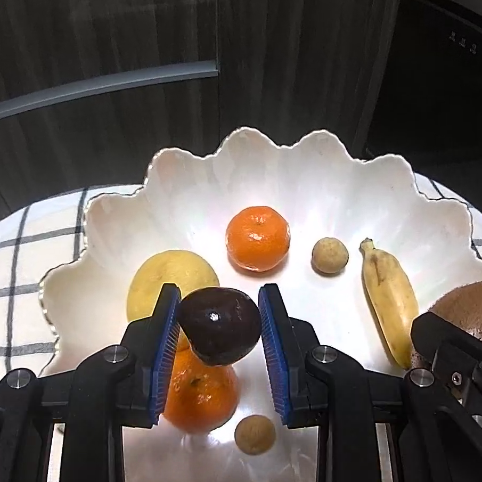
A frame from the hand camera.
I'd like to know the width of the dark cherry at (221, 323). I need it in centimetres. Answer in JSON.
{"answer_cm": 2.6}
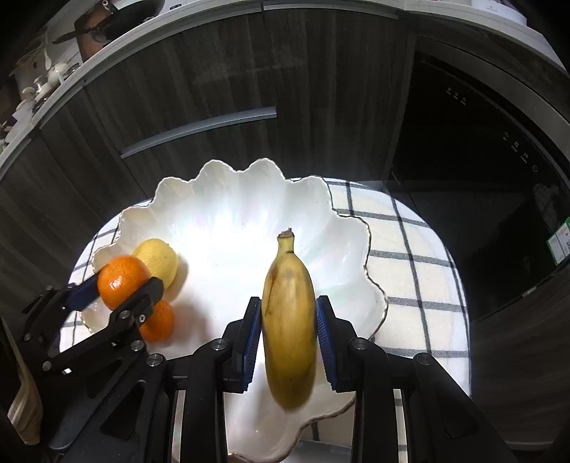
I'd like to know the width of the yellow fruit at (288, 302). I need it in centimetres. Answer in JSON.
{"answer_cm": 2.6}
